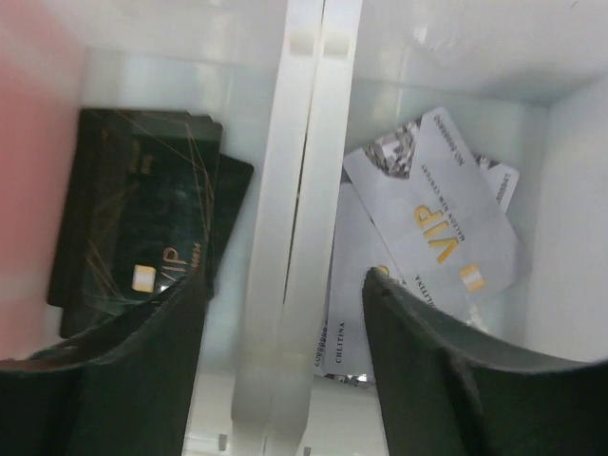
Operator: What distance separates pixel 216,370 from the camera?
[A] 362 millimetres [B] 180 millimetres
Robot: B
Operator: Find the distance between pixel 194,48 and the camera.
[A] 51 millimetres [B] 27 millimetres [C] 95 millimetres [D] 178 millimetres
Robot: D
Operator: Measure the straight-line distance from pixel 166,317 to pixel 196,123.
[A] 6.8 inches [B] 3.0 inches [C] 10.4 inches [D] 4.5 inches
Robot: D
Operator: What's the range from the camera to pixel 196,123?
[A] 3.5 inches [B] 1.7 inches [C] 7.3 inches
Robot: C
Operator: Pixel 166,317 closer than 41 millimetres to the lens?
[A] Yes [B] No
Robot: B
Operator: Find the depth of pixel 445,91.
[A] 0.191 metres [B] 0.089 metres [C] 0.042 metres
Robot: A
